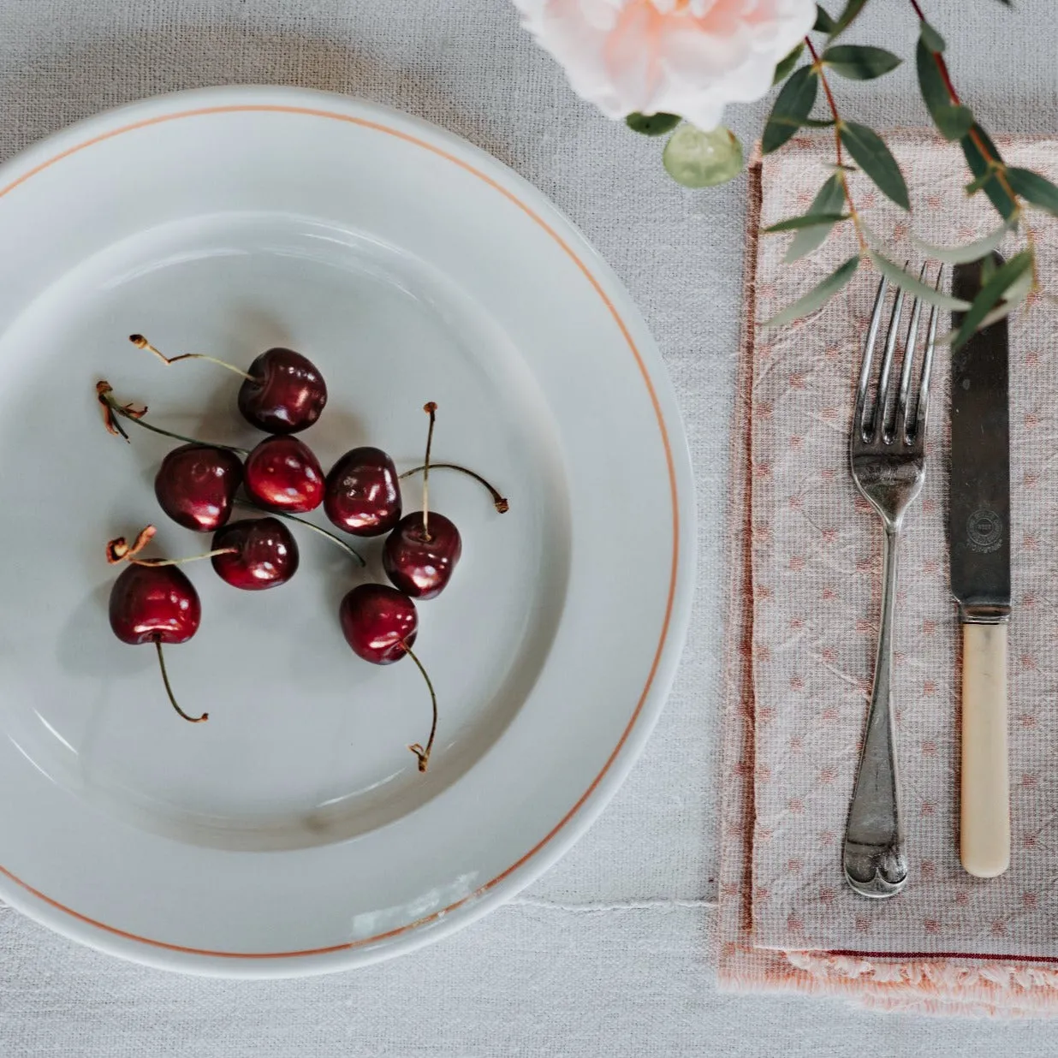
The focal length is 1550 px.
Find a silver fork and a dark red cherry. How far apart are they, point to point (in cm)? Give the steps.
Silver fork: at (893, 498), depth ≈ 45.6 cm
Dark red cherry: at (363, 493), depth ≈ 43.6 cm
Offset in the image plane ≈ 15.4 cm
Depth offset = 45.6 − 43.6 = 2.0 cm
Straight-line distance = √(offset in the image plane² + depth offset²) = √(15.4² + 2.0²) = 15.5 cm
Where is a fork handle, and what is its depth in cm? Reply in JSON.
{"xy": [877, 774], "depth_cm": 45.7}
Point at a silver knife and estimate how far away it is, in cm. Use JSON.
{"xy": [982, 578], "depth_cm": 45.7}
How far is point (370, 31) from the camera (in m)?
0.465
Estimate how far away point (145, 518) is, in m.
0.451
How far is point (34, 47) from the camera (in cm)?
46.4
